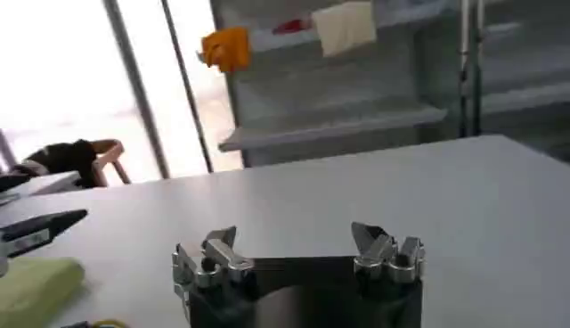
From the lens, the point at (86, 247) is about 0.456 meters away.
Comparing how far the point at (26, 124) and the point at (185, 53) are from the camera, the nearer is the point at (185, 53).
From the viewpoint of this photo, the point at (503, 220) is 0.329 meters away.
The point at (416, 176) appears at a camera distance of 0.477 meters.
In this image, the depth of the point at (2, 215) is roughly 0.689 meters.
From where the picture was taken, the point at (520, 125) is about 1.396 meters away.
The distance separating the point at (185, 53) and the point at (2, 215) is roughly 1.273 meters.
